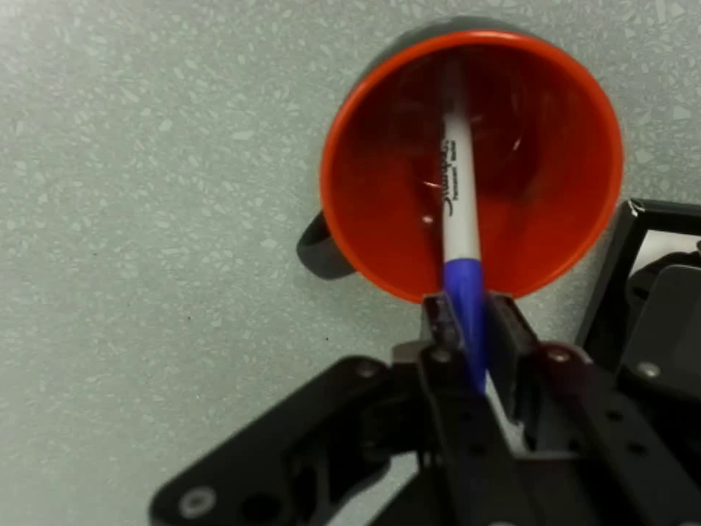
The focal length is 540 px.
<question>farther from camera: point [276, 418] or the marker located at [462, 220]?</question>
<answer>the marker located at [462, 220]</answer>
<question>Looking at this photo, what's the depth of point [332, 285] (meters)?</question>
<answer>0.292 m</answer>
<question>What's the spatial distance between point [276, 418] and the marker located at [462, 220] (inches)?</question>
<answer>3.8 in</answer>
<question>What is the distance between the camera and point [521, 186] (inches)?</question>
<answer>8.7 in</answer>
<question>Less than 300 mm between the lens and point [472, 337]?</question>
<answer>yes</answer>
